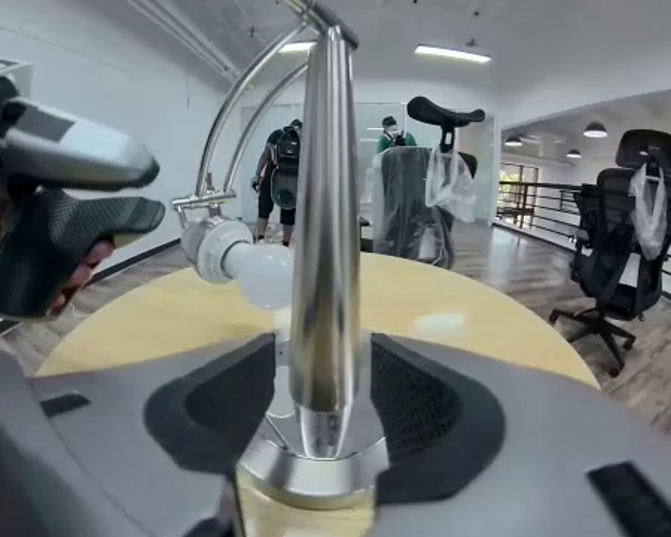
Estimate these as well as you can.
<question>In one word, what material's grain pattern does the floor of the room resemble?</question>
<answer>Wood</answer>
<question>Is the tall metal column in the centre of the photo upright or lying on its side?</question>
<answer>The metal column is standing upright.</answer>
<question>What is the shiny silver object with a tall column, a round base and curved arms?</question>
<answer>It is a metal lamp.</answer>
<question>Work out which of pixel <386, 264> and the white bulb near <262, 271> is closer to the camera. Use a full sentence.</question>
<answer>Looking at pixel <386, 264> and the white bulb near <262, 271>, what sits nearer the lens is the white bulb near <262, 271>.</answer>
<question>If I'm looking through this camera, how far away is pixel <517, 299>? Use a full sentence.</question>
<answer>The range from the camera to pixel <517, 299> is 157.0 cm.</answer>
